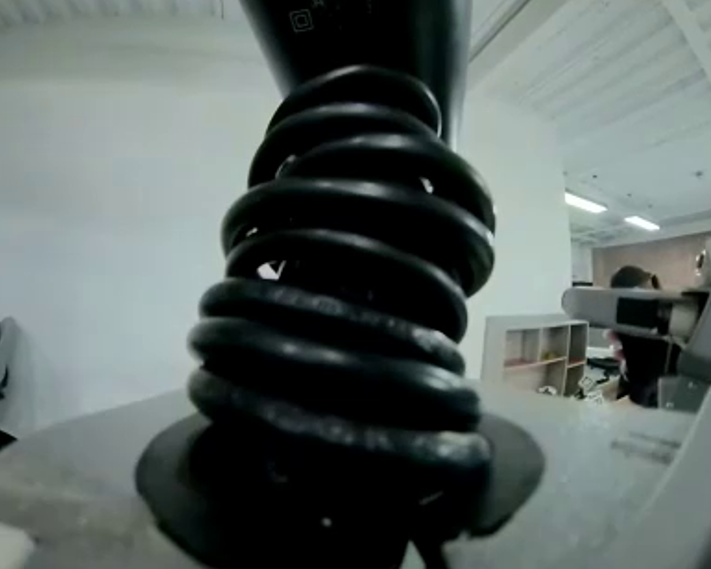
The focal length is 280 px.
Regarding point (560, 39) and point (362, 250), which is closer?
point (362, 250)

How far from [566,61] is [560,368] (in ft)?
6.03

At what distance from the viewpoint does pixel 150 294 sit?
102.6 centimetres

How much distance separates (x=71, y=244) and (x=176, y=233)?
0.53 metres

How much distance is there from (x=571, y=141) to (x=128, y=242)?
3131mm

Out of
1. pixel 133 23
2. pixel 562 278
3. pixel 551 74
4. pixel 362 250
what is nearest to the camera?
pixel 362 250

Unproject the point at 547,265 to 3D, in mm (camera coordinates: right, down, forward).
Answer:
(1269, -77, 1696)

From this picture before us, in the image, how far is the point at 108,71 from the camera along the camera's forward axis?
839 millimetres

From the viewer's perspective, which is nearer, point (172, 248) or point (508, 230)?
point (172, 248)

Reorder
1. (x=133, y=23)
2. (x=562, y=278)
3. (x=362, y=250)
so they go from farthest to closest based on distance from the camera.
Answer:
(x=562, y=278)
(x=133, y=23)
(x=362, y=250)

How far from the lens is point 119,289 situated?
0.98 metres

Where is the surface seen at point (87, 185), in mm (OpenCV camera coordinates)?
(-1231, -390, 890)

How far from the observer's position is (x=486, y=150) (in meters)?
1.53

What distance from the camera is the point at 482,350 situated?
1.52 m

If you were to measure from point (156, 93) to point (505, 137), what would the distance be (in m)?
2.10

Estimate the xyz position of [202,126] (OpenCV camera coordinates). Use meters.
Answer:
(-0.718, -0.717, 1.040)

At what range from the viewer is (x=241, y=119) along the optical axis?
109.3 centimetres

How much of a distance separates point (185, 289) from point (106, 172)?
68.1 centimetres

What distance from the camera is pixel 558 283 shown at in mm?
1735

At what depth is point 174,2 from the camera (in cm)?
82.9

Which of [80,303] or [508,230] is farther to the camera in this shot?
[508,230]

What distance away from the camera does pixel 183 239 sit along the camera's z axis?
1059 mm

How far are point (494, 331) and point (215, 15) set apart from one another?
236.0cm
